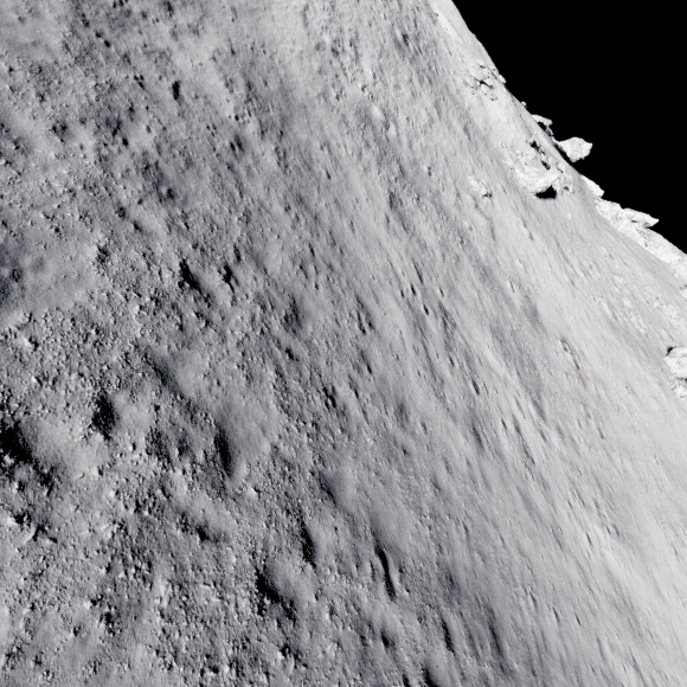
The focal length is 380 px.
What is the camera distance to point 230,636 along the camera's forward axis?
5458mm

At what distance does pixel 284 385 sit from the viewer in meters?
8.32

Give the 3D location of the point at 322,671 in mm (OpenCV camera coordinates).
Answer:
(-331, 5131, 6146)

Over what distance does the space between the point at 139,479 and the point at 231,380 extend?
2.37 m

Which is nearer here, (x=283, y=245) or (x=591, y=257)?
(x=283, y=245)

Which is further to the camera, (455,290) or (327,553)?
(455,290)

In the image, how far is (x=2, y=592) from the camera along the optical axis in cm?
412

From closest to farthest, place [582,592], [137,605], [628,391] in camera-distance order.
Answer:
[137,605], [582,592], [628,391]

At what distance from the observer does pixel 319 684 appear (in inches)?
237

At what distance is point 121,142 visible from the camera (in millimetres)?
8116

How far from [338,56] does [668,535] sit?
29.5 m

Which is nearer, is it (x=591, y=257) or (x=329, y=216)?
(x=329, y=216)

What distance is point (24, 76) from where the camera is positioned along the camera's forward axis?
7120mm

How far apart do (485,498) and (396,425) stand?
4.15 meters

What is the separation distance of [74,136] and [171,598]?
330 inches

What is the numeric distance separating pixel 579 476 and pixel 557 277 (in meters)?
16.0

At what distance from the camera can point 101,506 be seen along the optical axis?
507 cm

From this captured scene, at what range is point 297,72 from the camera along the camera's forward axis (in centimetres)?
1636

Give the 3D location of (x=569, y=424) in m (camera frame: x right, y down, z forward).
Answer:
(10.88, 3.87, 18.56)

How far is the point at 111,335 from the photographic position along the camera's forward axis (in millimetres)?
6157

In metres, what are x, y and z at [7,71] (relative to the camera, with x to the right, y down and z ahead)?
(-6.35, -5.15, 6.91)

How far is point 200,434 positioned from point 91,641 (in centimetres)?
281

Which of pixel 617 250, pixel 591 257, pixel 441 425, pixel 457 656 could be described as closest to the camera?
pixel 457 656
